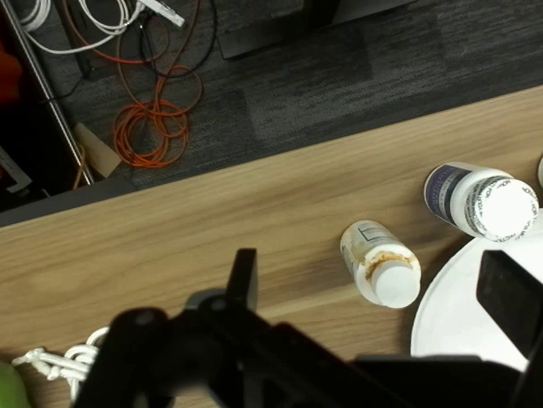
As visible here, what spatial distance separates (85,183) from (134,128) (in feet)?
0.80

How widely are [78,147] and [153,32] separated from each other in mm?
442

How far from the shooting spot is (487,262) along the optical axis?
0.15 meters

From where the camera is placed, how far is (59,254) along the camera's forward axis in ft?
1.14

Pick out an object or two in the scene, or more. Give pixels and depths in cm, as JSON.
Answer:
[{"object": "wood-grained worktop", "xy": [97, 255], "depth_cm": 34.8}, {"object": "larger white bottle", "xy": [474, 198], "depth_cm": 24.8}]

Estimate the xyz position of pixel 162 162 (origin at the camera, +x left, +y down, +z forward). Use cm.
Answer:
(37.6, -14.4, 145.3)

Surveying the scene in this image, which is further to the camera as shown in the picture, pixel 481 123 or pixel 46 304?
pixel 46 304

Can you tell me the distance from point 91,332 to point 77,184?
1.11m

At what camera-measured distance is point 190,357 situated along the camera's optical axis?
0.11m

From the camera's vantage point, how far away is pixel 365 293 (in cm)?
26.3

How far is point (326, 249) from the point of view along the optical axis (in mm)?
340

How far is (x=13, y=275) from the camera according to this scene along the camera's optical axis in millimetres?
353

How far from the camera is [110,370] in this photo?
0.295 ft

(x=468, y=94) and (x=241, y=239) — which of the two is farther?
(x=468, y=94)

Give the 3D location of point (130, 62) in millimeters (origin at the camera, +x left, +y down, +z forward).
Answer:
(463, -467, 1394)

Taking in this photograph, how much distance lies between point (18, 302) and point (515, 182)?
0.39 meters

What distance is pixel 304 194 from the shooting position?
33.3 cm

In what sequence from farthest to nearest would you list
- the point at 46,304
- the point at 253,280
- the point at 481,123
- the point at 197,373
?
the point at 46,304 → the point at 481,123 → the point at 253,280 → the point at 197,373
